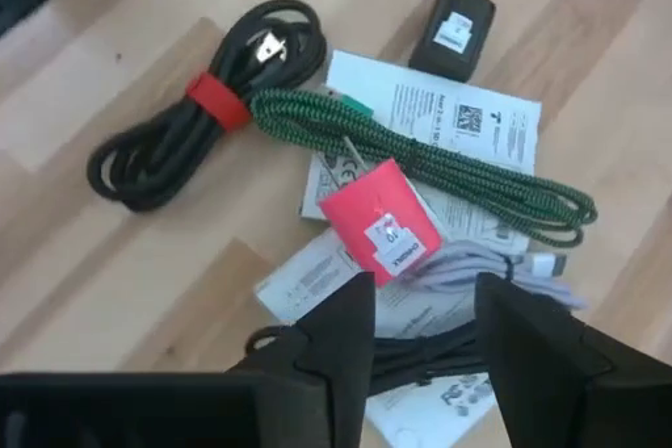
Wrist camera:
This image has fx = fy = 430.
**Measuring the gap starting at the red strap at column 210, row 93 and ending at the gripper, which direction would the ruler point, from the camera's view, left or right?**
Right.

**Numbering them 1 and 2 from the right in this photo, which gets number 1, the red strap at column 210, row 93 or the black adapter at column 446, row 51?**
The black adapter.

